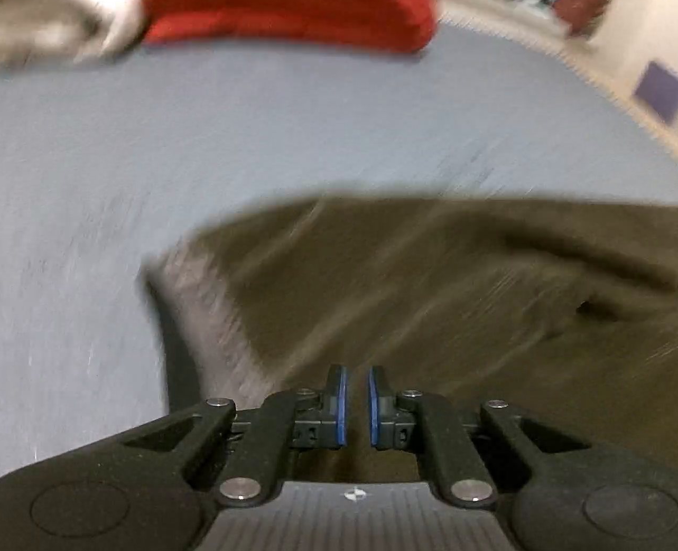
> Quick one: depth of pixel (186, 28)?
The camera is separated from pixel (186, 28) by 597 millimetres.
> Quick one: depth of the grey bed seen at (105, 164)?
The camera is separated from the grey bed seen at (105, 164) by 345 millimetres.
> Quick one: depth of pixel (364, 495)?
The camera is separated from pixel (364, 495) by 61 millimetres.
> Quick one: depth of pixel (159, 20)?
The camera is separated from pixel (159, 20) by 583 millimetres.
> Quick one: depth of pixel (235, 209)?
The camera is separated from pixel (235, 209) by 329 millimetres.
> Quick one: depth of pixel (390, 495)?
The camera is separated from pixel (390, 495) by 60 millimetres.
